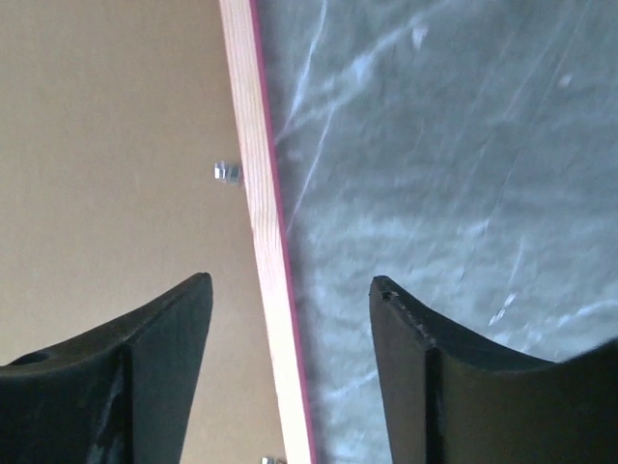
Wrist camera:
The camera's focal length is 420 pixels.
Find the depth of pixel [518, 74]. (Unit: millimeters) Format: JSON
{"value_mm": 210}
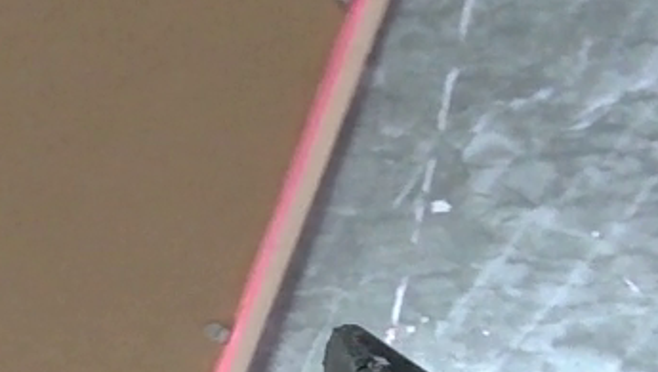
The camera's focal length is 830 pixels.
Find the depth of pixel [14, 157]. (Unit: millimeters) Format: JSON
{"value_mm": 309}
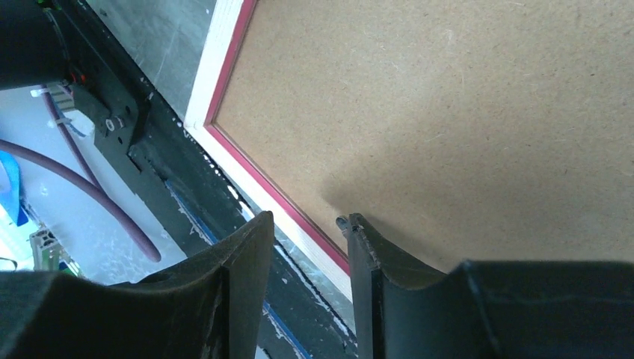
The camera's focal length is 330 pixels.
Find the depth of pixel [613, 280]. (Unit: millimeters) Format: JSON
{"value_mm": 33}
